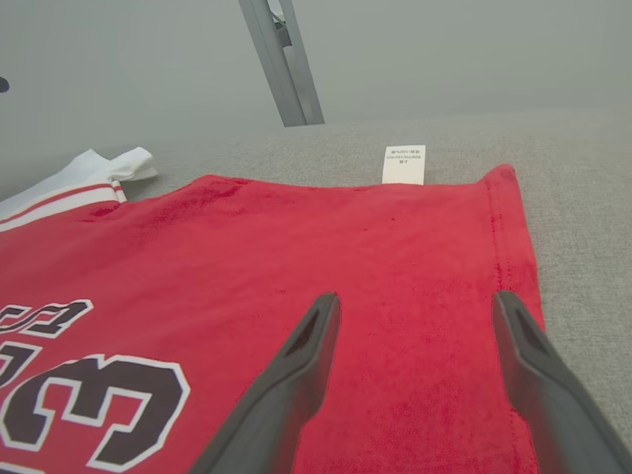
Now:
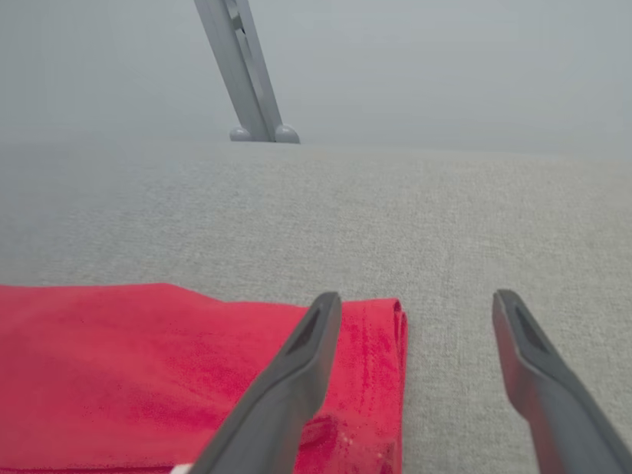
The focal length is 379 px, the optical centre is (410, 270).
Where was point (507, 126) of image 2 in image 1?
[544, 105]
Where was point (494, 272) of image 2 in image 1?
[601, 188]
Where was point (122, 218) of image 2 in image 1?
hidden
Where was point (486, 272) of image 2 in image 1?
[593, 188]
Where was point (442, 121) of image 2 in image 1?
[479, 107]
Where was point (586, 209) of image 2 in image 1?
out of view
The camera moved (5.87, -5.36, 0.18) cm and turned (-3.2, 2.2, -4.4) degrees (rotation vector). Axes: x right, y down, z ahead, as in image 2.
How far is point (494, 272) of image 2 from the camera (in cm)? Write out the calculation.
In image 1: (601, 188)
Lens distortion: small
Without the rotation = (601, 188) rotated by (3.2, -2.2, 4.4) degrees = (592, 182)
Parallax in x = 592 - 494 = 98 px
Pixels from centre = 592 - 410 = 182 px
Depth = (focal length · move right - pixels from centre · move ahead) / parallax = (379 · 5.87 - 182 · 0.18) / 98 = (2224.73 - 32.76) / 98 = 2191.97 / 98 = 22.4 cm
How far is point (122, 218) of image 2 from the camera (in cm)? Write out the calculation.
In image 1: hidden, so can't triangulate
Depth ≈ 26.1 cm
